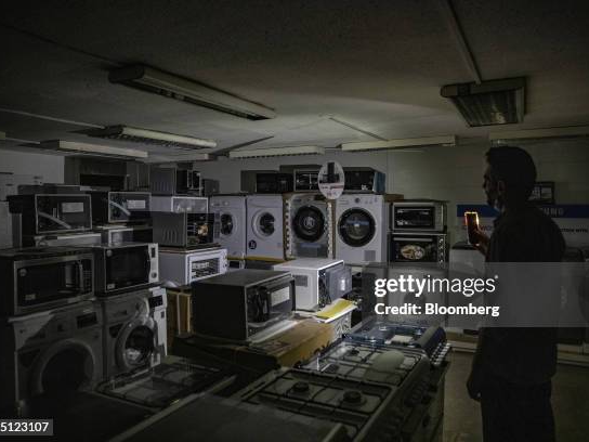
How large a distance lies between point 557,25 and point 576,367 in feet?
14.4

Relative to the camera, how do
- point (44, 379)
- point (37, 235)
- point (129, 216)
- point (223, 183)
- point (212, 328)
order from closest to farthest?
point (212, 328) → point (44, 379) → point (37, 235) → point (129, 216) → point (223, 183)

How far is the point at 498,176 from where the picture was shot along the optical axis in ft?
7.52

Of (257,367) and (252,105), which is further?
(252,105)

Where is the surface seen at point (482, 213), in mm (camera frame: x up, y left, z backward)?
(99, -2640, -6001)

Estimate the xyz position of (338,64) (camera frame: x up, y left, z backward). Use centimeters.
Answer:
(95, -27, -261)

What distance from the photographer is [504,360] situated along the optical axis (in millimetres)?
2099

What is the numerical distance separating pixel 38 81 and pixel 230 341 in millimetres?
2249

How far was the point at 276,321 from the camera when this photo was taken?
2.83 metres

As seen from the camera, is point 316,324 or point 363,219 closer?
point 316,324

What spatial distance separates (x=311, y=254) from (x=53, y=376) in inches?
136

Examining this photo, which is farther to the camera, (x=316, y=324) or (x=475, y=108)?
(x=475, y=108)

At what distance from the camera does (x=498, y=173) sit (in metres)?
2.30

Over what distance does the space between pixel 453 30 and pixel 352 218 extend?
3.73 metres

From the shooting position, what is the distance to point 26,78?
117 inches

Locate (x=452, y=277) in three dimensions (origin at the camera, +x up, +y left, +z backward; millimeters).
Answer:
(-727, -2015, -5469)

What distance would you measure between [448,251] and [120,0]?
16.6 feet

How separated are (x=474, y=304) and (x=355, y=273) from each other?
1.58m

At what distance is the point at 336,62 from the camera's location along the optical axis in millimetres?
2564

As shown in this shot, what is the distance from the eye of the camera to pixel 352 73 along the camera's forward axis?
9.12 ft

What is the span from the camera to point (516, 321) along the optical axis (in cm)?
208

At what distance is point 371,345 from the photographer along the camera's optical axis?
2.40m

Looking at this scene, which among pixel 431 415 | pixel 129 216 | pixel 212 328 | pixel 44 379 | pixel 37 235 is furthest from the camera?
pixel 129 216
